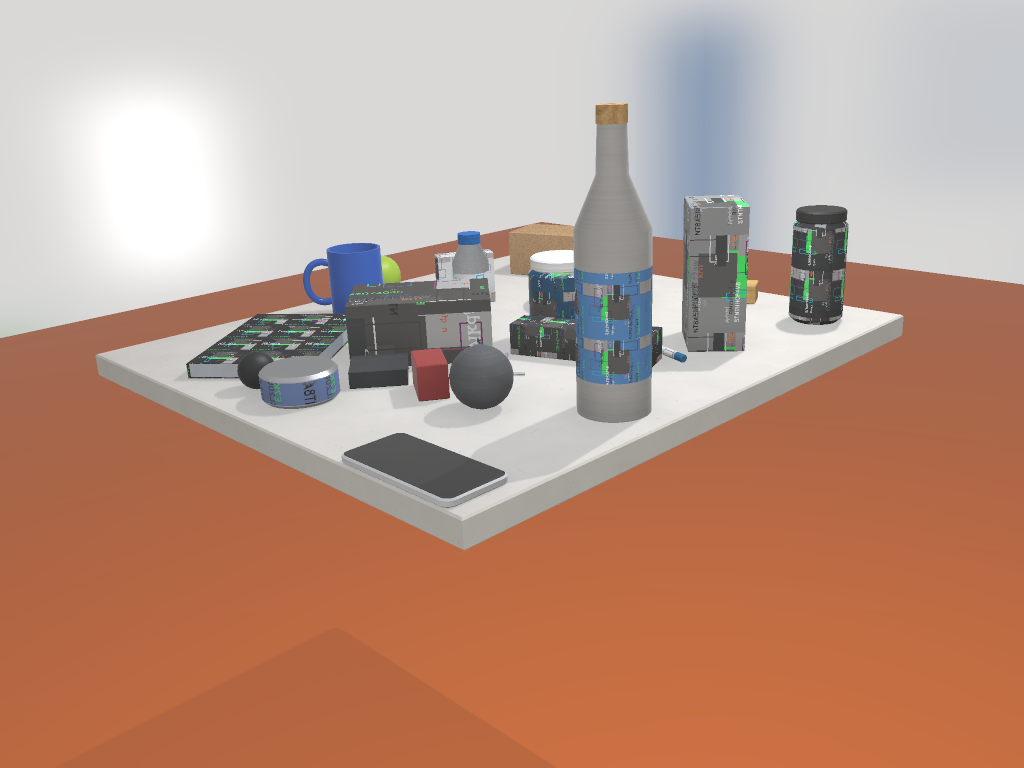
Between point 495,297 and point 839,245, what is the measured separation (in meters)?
0.486

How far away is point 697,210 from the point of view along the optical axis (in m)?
1.129

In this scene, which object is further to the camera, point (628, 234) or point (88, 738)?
point (88, 738)

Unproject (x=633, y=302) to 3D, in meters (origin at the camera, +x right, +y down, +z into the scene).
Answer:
(0.115, -0.077, 0.941)

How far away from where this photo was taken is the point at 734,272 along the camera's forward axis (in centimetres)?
114.9

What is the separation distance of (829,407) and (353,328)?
2.783 m

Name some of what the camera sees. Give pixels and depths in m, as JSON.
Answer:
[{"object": "bottle", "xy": [613, 284], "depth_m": 0.932}, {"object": "mug", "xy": [346, 272], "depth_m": 1.359}]

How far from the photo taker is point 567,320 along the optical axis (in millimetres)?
1195

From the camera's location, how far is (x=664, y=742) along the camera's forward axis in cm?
192.7

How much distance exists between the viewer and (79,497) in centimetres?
312.1

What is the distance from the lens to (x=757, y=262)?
232.49 inches

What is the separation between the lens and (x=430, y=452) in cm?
90.4

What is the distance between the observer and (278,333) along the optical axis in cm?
126.9

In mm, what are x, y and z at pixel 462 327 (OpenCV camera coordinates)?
(-58, -66, 1166)

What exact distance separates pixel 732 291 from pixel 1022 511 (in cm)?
205.0

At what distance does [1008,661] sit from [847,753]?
19.99 inches

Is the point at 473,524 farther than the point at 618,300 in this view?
No

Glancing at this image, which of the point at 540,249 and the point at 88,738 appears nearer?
the point at 540,249
